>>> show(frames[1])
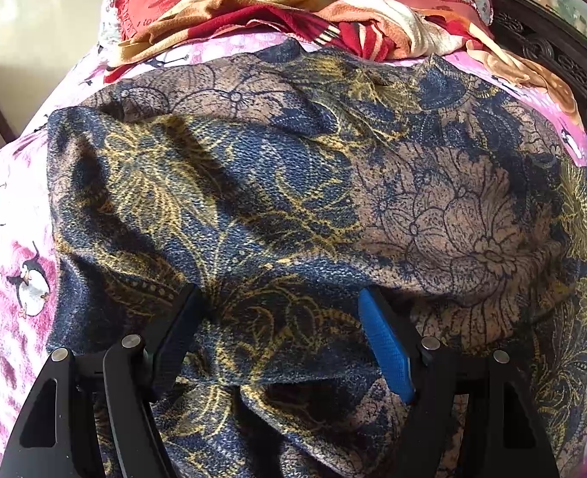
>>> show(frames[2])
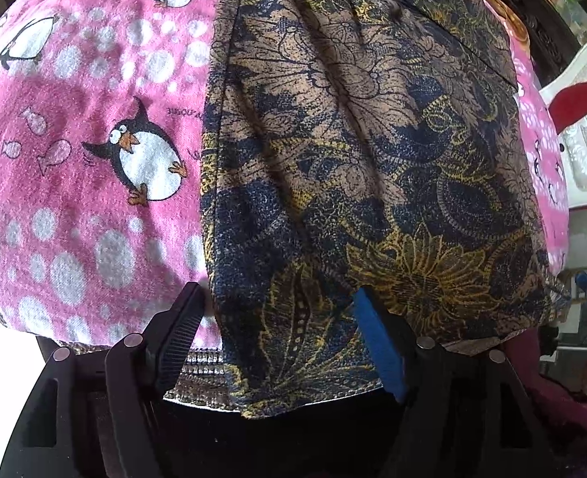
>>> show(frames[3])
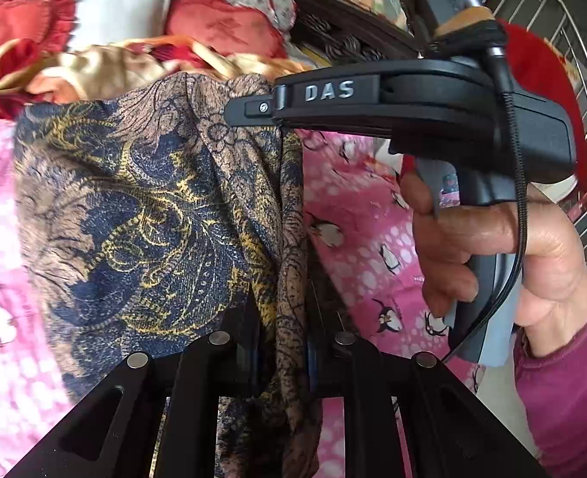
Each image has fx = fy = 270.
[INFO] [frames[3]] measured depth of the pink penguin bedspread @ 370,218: 14.6 inches.
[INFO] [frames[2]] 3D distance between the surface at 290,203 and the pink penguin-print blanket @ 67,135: 4.7 inches.
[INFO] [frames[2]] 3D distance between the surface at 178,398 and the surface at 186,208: 3.7 inches.
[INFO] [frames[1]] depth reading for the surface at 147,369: 2.6 inches.
